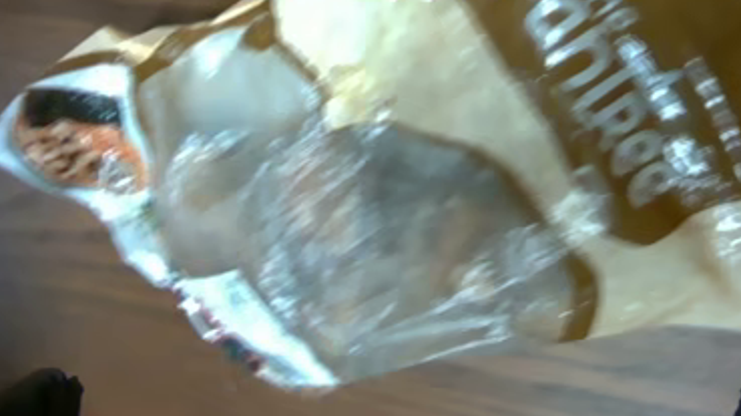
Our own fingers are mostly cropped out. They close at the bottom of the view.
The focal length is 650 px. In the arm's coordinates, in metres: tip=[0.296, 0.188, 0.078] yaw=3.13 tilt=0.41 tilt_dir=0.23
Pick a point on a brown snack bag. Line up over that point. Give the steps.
Brown snack bag: at (591, 151)
Spot straight below the gripper: (524, 216)
Offset right in the picture ≈ 0.012 m
Offset up in the picture ≈ 0.018 m
Picture right, in the arm's axes = (cos(yaw), sin(yaw)) = (cos(3.13), sin(3.13)) = (-1.000, 0.012)
Picture up, in the arm's axes = (-sin(yaw), cos(yaw)) = (-0.012, -1.000)
Move = offset right × picture right + offset up × picture up = 0.012 × (-1.000, 0.012) + 0.018 × (-0.012, -1.000) = (-0.012, -0.018) m
Target = tip + move = (0.296, 0.188) + (-0.012, -0.018) = (0.284, 0.170) m
Distance to move = √((-0.012)² + (-0.018)²) = 0.022 m
Lined up before the move (within 0.02 m)? 0.022 ≥ 0.02, so no
